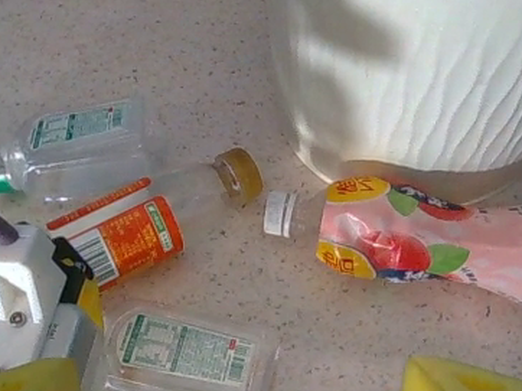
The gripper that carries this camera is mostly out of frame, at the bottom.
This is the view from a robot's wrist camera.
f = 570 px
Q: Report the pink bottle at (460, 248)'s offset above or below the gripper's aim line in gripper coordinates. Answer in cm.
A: Down 12.0 cm
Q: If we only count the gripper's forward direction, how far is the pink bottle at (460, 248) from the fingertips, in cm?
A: Approximately 22.2 cm
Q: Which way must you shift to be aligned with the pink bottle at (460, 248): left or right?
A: Right
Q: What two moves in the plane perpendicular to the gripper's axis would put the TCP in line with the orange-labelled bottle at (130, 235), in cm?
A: Left 6.8 cm; down 12.5 cm
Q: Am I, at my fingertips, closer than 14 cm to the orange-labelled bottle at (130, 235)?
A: No
